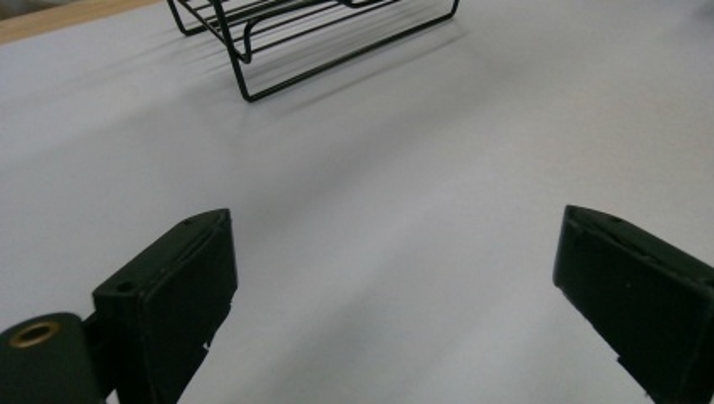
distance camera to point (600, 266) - 0.077 metres
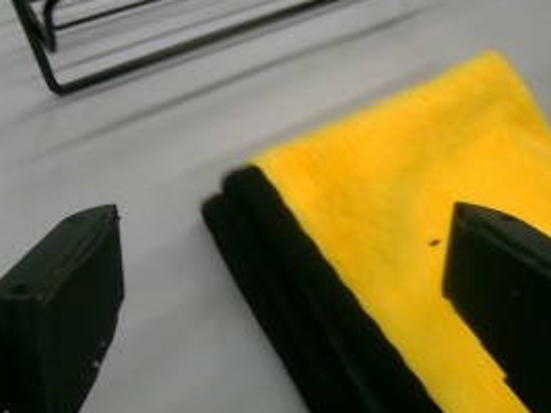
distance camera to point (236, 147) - 0.186 metres
